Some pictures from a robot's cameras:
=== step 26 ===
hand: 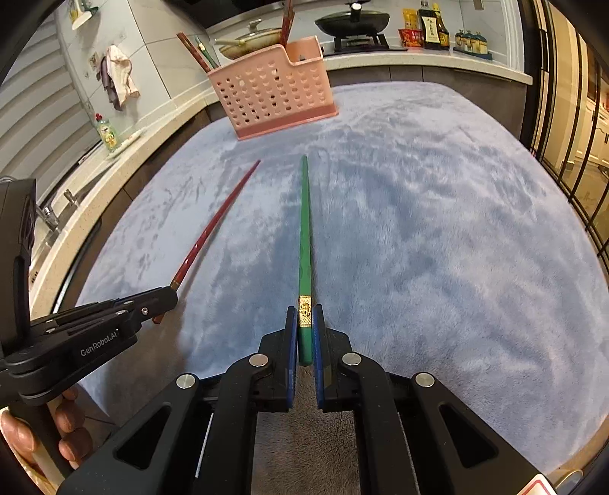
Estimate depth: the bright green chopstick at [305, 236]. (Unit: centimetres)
16.6 cm.
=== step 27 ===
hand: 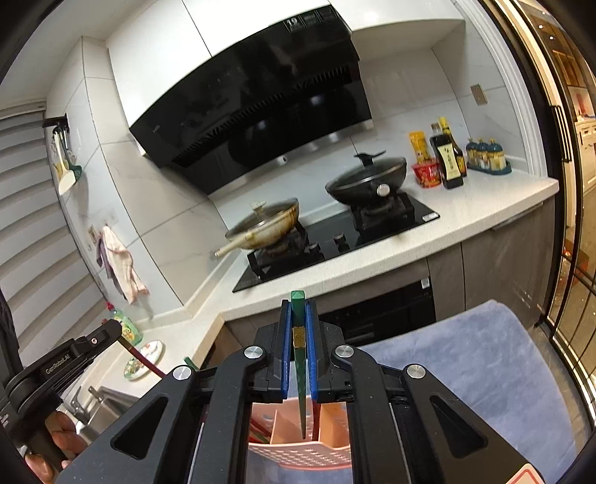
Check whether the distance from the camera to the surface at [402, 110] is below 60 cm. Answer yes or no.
No.
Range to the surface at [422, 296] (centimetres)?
63.4 cm.
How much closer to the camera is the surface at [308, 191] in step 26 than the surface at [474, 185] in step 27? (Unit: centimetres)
47.1 cm.
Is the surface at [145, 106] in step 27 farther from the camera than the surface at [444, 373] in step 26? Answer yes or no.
Yes.
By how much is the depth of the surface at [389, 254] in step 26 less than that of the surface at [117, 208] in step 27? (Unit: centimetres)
47.1 cm.
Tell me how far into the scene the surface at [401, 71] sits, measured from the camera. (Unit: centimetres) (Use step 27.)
80.0 cm.
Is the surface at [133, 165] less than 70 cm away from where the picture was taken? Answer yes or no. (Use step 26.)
Yes.
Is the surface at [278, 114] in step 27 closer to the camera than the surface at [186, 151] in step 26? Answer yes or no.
No.
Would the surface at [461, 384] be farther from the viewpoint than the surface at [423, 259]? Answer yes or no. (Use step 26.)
No.
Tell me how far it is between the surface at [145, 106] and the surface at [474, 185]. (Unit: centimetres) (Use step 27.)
133.0 cm.
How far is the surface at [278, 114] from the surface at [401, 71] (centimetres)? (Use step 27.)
67.4 cm.
